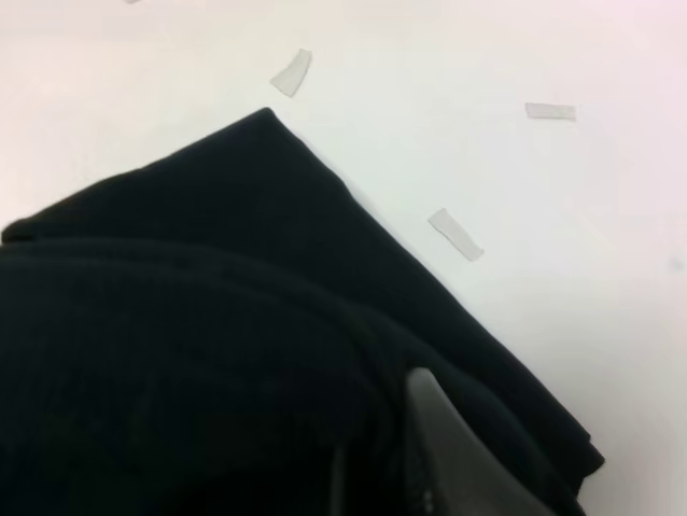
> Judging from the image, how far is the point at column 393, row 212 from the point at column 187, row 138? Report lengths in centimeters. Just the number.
10.4
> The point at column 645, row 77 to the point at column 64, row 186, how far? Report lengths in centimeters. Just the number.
32.4
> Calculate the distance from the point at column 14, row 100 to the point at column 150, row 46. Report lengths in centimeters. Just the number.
6.7
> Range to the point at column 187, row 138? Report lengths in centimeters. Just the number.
31.0
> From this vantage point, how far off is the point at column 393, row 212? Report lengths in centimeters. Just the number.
32.0
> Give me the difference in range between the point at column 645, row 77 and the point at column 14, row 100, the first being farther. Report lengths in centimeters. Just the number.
8.6
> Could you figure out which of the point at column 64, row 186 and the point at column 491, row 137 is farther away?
point at column 491, row 137
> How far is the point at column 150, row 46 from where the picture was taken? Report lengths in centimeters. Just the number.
32.3
